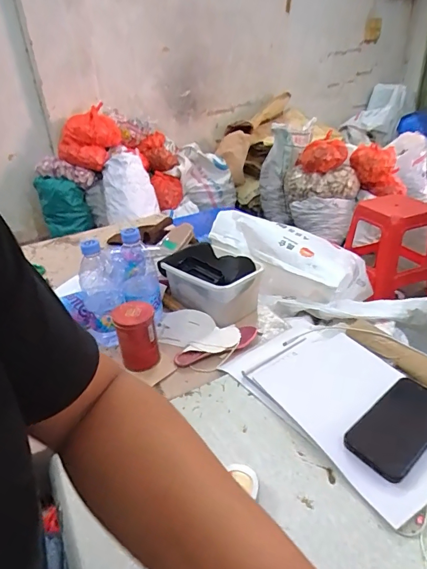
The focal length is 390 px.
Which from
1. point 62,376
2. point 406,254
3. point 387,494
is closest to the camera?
point 62,376

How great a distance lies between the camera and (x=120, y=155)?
8.756 ft

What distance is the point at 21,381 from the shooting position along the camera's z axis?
26.6 centimetres

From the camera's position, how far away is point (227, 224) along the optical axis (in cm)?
108.5

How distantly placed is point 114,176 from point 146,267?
205.0 centimetres

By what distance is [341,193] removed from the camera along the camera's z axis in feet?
8.590

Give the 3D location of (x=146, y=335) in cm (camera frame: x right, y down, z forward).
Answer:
(-10.8, 8.3, 63.5)

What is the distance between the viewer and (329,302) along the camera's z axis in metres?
1.026

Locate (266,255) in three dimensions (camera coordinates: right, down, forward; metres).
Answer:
(0.139, -0.075, 1.032)

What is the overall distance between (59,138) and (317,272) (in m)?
2.253

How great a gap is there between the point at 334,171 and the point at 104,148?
1.537 m

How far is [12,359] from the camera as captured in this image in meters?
0.256

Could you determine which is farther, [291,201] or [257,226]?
[291,201]

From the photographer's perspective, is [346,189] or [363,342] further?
[346,189]

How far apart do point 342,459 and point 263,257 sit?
0.638m

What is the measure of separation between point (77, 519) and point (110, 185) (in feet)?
8.015

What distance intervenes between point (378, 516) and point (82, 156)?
262.6 cm

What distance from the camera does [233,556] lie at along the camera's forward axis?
0.712 feet

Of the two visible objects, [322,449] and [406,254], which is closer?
[322,449]

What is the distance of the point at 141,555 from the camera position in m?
0.268

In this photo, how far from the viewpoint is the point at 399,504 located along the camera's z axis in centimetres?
41.9

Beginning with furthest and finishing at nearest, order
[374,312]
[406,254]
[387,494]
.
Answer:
[406,254] > [374,312] > [387,494]

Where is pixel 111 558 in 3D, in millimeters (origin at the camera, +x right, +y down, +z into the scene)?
(-105, 284, 407)
